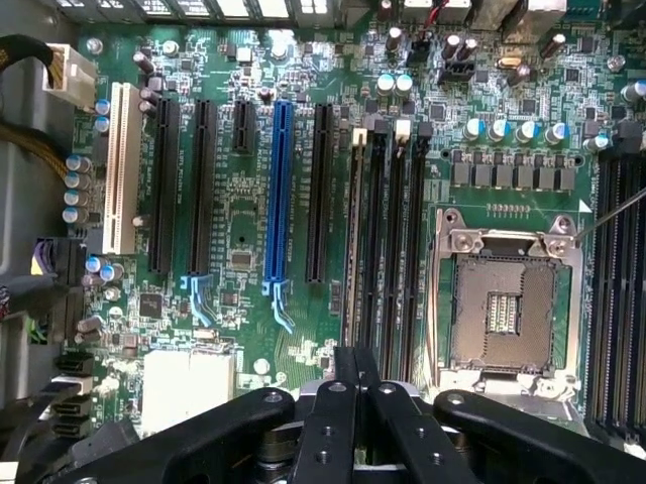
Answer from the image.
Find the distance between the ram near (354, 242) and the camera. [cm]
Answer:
Its depth is about 20.3 cm.
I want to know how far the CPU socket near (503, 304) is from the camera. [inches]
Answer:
Somewhere near 7.9 in.
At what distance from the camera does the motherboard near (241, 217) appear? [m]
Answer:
Its depth is about 0.208 m.
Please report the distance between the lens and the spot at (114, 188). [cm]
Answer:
The camera is 19.6 cm from the spot at (114, 188).
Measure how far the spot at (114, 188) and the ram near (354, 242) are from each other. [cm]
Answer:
roughly 12.3 cm
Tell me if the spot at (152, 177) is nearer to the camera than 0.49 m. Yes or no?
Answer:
yes
